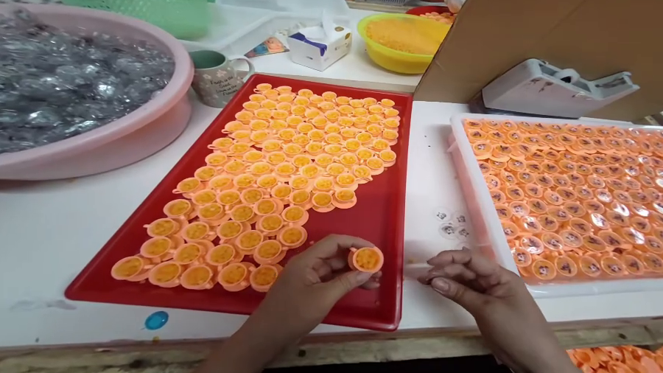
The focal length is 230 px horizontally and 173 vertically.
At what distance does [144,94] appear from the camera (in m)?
0.38

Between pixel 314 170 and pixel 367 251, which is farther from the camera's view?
pixel 314 170

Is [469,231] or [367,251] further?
[469,231]

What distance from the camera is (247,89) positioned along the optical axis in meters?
0.47

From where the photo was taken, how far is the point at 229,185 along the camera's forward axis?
0.39 metres

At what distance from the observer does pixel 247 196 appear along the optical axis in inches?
14.89

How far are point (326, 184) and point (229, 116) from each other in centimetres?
24.9

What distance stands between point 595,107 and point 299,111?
580 mm

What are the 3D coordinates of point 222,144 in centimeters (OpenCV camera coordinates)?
(-18.3, -9.7, 41.9)

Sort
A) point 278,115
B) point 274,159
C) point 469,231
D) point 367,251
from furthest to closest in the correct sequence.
point 278,115, point 274,159, point 469,231, point 367,251

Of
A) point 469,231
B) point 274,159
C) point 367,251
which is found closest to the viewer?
point 367,251

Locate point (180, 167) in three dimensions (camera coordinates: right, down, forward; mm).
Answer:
(-227, -42, 394)

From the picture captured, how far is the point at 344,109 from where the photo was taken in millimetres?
454

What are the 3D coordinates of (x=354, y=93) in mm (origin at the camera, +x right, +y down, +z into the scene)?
(48, -269, 475)

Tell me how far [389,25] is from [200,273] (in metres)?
0.77

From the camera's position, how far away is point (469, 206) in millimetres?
368

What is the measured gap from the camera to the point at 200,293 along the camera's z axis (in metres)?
0.33

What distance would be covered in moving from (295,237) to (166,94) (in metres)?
0.31

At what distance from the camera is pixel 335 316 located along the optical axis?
31.4cm

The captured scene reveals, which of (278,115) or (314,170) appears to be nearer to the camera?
(314,170)

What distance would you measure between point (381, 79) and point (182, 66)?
1.366 ft

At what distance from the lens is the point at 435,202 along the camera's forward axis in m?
0.39

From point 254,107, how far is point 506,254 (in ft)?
1.70
